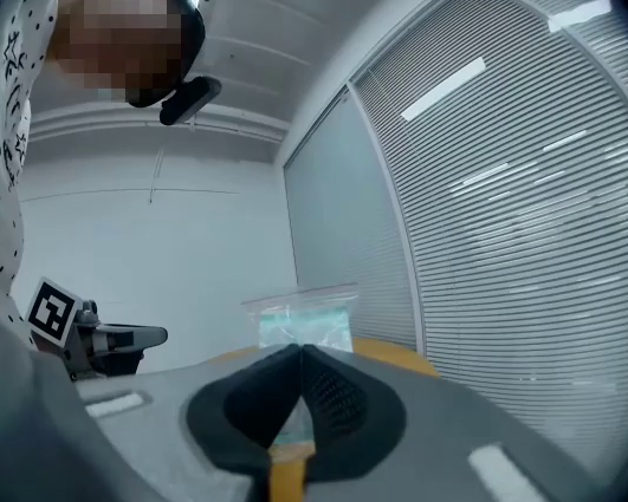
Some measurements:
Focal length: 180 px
Which one is farther, camera-wise: the package at 302,315 or the surface at 361,158? Use a full sentence.
Between the package at 302,315 and the surface at 361,158, the object deeper in the scene is the surface at 361,158.
What's the camera's distance to the surface at 226,219? Use a full sentence.
The depth of the surface at 226,219 is 167.4 cm.
Depth reading at the surface at 366,100? Use a full sentence.
The distance from the camera to the surface at 366,100 is 91.8 cm.
Of the surface at 362,162 and the surface at 432,269, which has the smaller depth? Use a full sentence.
Looking at the surface at 362,162 and the surface at 432,269, what sits nearer the lens is the surface at 432,269.
